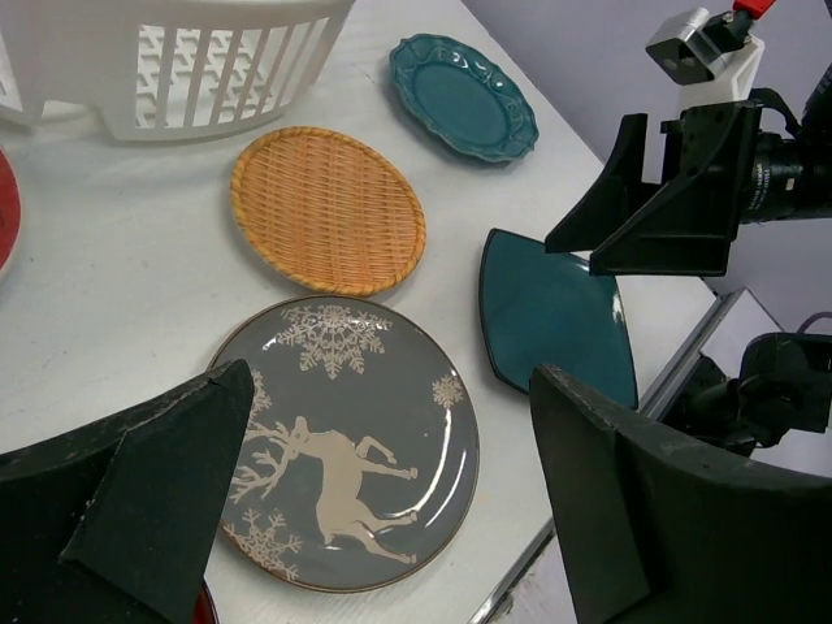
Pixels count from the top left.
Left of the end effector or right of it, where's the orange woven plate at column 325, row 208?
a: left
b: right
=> a: left
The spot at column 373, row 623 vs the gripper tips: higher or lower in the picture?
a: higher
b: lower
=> b: lower
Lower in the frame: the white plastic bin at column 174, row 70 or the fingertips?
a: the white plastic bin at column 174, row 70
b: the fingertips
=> b: the fingertips
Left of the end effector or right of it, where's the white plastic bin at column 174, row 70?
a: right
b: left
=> b: left
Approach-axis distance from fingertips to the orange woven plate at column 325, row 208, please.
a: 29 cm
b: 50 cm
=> a: 29 cm
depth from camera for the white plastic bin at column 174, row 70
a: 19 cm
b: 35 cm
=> b: 35 cm
